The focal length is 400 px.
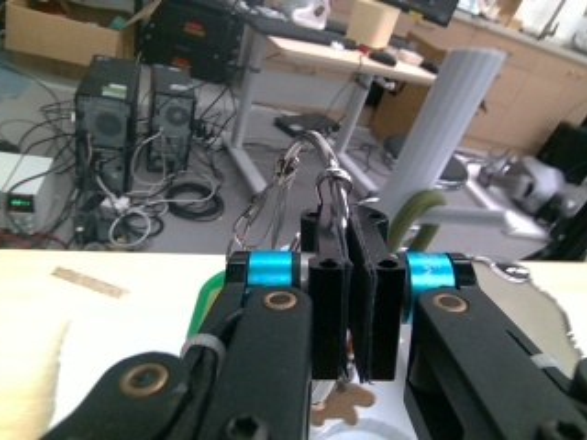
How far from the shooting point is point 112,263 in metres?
0.38

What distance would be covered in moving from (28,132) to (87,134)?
51.0 centimetres

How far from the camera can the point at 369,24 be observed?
60.76 inches

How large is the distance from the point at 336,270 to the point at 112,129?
141.0 cm

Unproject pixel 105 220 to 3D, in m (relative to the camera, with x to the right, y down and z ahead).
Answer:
(-0.616, 0.003, 1.320)

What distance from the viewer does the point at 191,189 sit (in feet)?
5.30

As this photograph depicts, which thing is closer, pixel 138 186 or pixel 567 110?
pixel 138 186

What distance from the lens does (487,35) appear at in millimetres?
2518

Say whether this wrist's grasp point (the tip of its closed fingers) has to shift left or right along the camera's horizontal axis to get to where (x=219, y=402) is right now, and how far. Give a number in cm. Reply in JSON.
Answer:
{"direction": "left", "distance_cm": 2.2}

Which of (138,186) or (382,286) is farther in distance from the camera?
(138,186)

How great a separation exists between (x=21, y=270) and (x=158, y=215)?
1.13 meters

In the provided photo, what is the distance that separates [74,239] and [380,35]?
1.33 metres

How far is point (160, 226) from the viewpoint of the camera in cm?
141.0

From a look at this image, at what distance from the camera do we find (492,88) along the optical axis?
8.994 feet

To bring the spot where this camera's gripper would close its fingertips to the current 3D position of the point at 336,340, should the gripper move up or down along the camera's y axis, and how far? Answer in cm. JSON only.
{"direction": "down", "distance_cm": 1.8}

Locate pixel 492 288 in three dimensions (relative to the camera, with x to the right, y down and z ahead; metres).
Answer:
(0.167, 0.058, 0.329)

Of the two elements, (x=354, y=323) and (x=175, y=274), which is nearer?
(x=354, y=323)

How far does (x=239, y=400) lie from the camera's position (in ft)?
0.17

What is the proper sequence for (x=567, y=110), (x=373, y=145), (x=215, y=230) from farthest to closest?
1. (x=567, y=110)
2. (x=373, y=145)
3. (x=215, y=230)

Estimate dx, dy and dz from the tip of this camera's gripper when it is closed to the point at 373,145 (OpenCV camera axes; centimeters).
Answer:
(49.8, -48.1, 241.6)

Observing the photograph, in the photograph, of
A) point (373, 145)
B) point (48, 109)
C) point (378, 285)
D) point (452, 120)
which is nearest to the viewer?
point (378, 285)

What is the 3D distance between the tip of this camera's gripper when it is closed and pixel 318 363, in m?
0.04

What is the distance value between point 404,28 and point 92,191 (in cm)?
202.0

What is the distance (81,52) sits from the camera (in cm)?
197.2

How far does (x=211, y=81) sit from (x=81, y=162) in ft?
4.76

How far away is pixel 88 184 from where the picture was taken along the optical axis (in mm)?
1379

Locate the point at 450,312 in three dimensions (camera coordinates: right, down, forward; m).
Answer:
(0.027, 0.016, 0.068)
